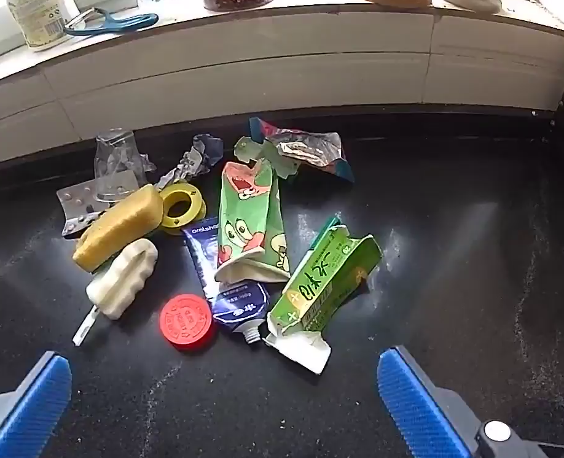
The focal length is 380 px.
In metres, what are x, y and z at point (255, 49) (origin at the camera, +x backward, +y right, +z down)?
(-0.370, -0.023, -0.192)

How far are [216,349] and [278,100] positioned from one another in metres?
0.286

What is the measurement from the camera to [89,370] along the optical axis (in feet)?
1.014

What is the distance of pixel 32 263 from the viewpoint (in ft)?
1.262

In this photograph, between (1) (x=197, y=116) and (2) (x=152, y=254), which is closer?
(2) (x=152, y=254)

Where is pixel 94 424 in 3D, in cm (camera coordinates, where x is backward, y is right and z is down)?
(-27.8, -16.6, 17.9)

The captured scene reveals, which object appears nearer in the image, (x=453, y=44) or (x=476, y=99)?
(x=453, y=44)

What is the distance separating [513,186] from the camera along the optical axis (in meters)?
0.409

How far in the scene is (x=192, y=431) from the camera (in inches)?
10.91

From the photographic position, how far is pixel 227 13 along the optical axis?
1.097ft

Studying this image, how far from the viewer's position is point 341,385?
0.296m

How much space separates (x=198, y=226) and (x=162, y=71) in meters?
0.181

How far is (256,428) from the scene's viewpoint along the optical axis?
278mm

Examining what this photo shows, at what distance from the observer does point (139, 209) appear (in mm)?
332

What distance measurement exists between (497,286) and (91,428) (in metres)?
0.415

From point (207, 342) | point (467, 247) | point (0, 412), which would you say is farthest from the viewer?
point (467, 247)

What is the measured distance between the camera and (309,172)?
43.3cm

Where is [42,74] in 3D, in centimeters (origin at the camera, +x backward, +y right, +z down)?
(-35.2, -27.4, -19.0)

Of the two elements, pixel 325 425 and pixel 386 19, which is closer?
pixel 325 425

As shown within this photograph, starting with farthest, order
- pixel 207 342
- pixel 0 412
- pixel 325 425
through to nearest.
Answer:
1. pixel 207 342
2. pixel 325 425
3. pixel 0 412

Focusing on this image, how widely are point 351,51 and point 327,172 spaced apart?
0.465 ft

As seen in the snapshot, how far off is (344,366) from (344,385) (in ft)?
0.055

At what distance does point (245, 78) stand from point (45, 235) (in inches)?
12.32
